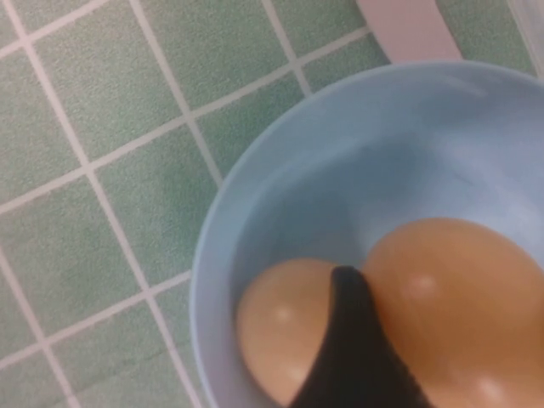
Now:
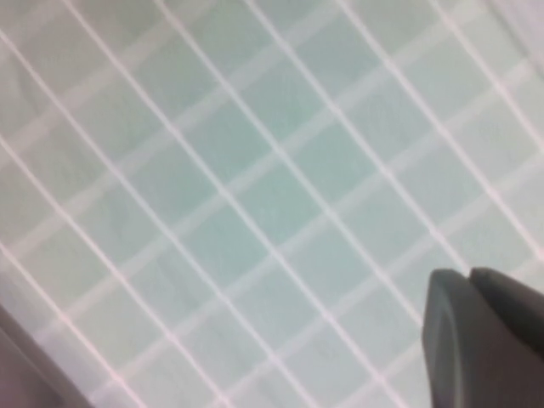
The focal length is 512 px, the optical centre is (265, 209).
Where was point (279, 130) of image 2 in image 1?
out of view
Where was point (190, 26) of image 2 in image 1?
out of view
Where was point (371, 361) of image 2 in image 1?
out of view
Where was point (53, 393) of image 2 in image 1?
out of view
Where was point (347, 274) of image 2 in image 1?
out of view
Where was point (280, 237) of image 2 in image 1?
out of view
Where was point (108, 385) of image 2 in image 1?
out of view
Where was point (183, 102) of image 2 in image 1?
out of view
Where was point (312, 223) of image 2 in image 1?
out of view
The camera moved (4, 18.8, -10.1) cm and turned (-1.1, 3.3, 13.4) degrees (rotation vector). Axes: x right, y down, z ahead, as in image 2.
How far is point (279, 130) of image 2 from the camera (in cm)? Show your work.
Same point in image 1: out of view, so can't triangulate
Depth by eye ~ 29.7 cm
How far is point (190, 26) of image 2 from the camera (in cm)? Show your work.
Same point in image 1: out of view, so can't triangulate
Depth by eye ~ 29.4 cm
